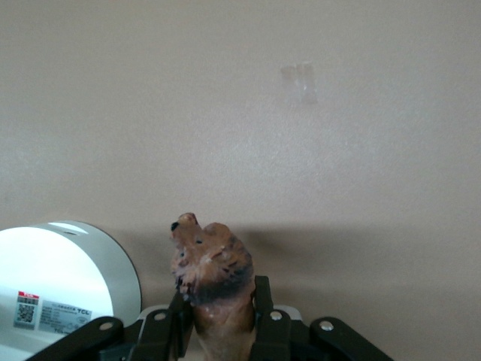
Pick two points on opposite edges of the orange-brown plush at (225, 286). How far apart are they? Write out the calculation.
Physical size ≈ 3.6 cm
Opposite edges: (176, 286), (254, 286)
Size in the image = 254 − 176 = 78 px
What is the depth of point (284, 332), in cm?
10.7
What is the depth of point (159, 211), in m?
0.210
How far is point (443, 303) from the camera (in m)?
0.191
